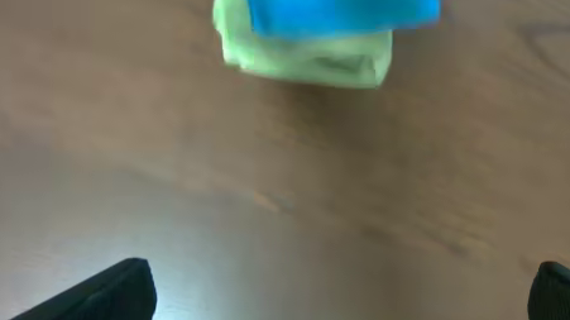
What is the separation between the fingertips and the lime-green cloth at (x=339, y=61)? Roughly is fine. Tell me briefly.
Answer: The gap between the jaw tips and the lime-green cloth at (x=339, y=61) is about 11in.
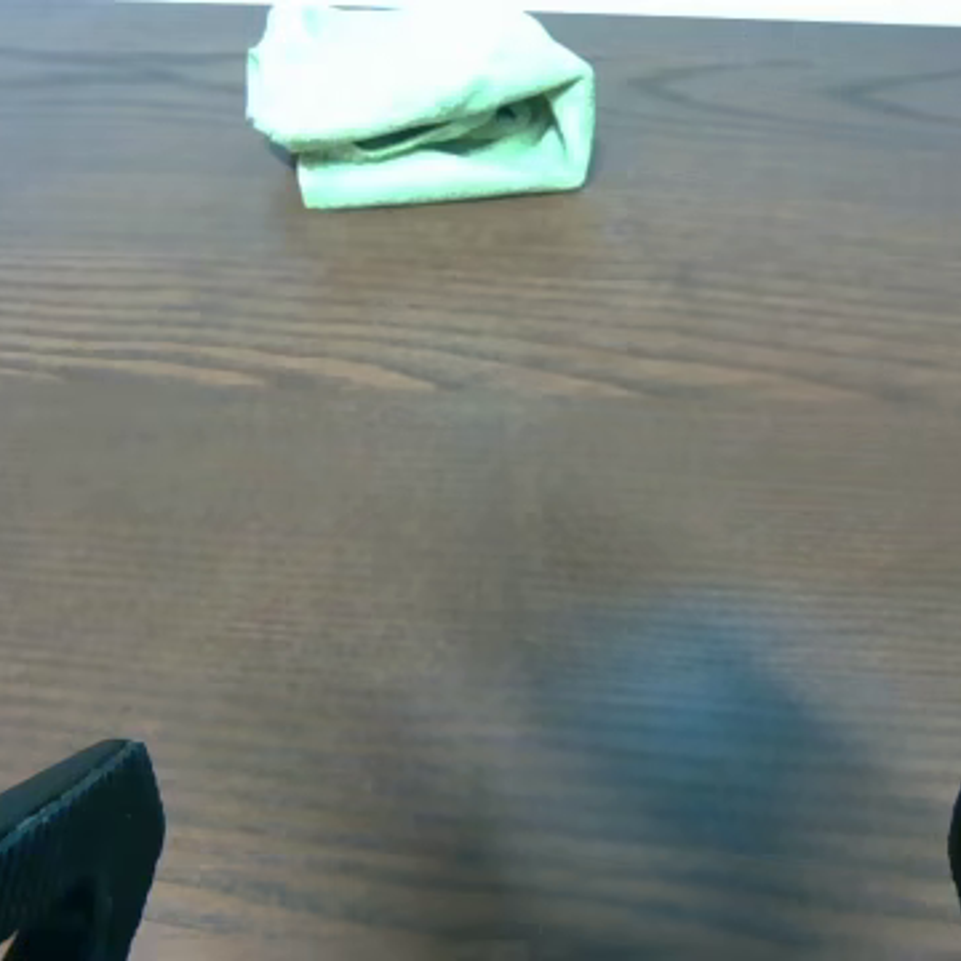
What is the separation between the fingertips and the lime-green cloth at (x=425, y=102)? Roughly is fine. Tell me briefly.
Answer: The gap between the jaw tips and the lime-green cloth at (x=425, y=102) is about 13in.
